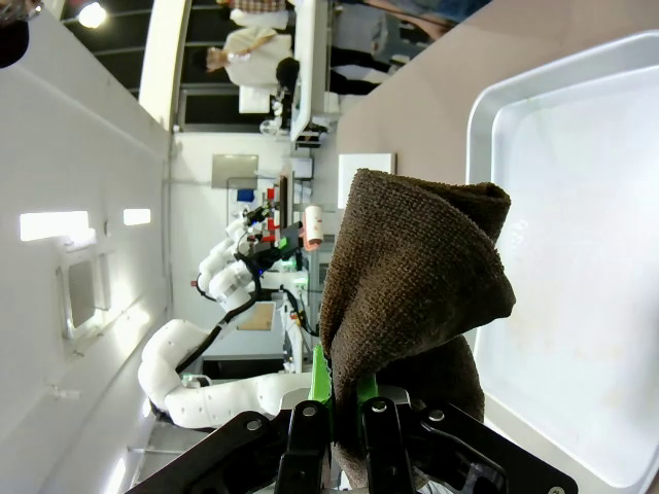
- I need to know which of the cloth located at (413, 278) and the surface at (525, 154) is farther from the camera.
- the surface at (525, 154)
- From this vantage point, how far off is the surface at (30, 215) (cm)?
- roughly 190.7 cm
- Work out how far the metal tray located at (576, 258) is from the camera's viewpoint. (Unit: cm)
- roughly 27.5 cm
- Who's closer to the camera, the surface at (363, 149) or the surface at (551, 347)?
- the surface at (551, 347)
